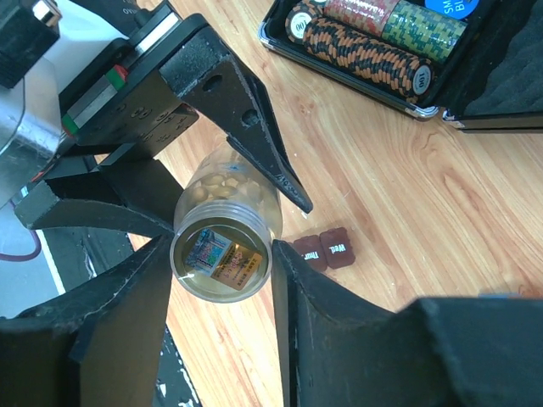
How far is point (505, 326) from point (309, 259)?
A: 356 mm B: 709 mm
A
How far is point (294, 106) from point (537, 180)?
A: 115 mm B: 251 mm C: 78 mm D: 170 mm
B
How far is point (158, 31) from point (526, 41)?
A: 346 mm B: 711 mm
A
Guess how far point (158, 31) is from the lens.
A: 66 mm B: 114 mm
B
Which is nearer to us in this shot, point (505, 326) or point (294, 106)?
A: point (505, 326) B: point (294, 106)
A
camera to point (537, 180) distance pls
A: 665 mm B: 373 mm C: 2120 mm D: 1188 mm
B
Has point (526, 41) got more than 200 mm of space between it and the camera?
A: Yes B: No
A
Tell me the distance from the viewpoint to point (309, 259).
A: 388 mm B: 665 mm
A
